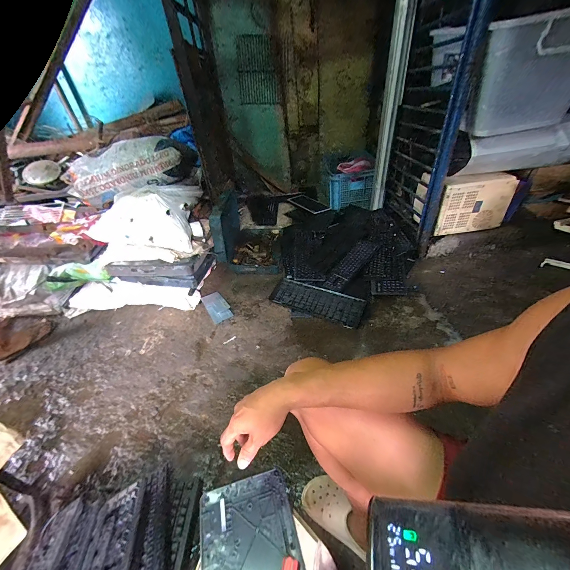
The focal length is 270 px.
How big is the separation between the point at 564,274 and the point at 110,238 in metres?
2.087

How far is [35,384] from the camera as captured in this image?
1057mm

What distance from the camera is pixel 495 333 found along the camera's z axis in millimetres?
307

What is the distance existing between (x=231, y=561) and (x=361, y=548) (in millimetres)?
300

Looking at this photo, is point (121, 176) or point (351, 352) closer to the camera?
point (351, 352)

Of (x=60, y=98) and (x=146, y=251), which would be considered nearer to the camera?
(x=146, y=251)

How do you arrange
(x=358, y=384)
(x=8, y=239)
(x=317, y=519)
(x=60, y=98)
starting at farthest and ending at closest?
(x=60, y=98) > (x=8, y=239) > (x=317, y=519) > (x=358, y=384)

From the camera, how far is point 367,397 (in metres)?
0.387

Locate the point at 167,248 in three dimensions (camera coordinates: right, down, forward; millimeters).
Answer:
(-531, -165, 1205)

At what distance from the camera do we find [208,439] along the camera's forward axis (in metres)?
0.827

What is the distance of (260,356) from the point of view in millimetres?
1057

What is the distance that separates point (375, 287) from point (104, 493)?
1.214 metres

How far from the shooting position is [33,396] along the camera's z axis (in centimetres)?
101.6

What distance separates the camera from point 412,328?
43.25 inches

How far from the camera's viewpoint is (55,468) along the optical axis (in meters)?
0.800

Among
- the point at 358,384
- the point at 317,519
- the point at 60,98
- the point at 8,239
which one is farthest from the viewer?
the point at 60,98

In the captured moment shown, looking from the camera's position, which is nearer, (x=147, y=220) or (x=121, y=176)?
(x=147, y=220)

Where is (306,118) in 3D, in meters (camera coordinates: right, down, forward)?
(0.171, -1.302, 2.070)

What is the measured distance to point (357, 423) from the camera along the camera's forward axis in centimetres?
42.2

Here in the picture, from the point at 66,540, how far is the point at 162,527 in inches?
8.03

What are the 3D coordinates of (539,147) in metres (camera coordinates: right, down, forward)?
(1.103, -0.595, 1.151)

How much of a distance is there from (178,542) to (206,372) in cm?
48.3

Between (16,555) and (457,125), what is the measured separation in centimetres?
187.7
